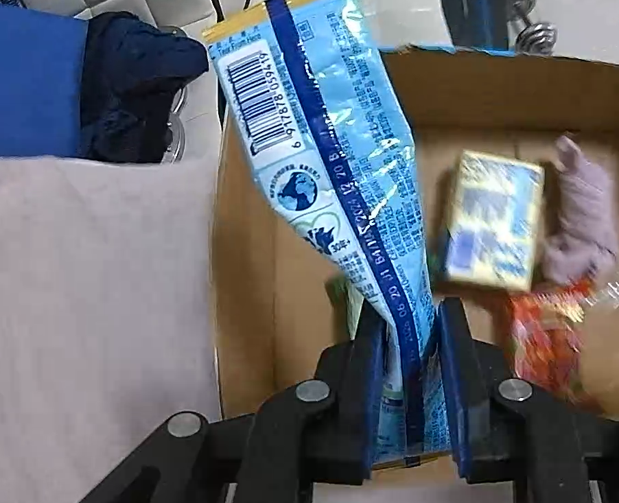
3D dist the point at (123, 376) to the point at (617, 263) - 42.7 cm
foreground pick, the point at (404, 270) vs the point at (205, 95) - the point at (404, 270)
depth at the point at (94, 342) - 34.2 cm
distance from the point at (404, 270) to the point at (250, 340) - 17.9 cm
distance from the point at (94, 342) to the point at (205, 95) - 52.6 cm
